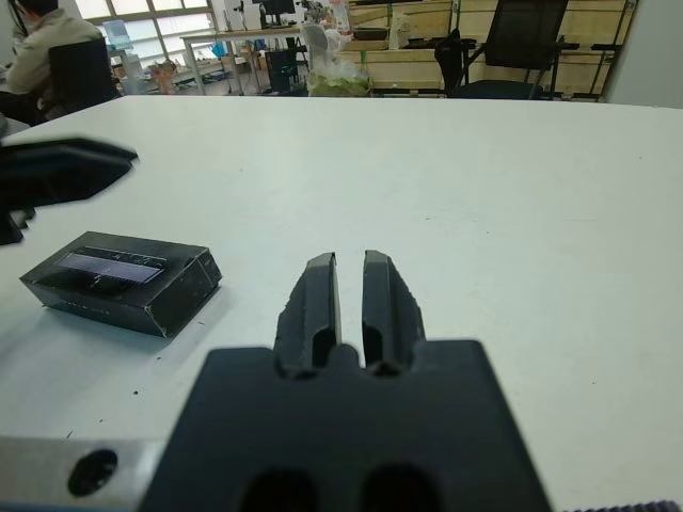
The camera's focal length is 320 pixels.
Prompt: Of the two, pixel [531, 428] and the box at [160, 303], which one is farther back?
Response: box at [160, 303]

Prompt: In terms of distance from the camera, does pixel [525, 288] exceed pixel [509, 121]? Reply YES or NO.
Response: NO

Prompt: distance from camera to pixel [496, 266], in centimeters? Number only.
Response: 21.2

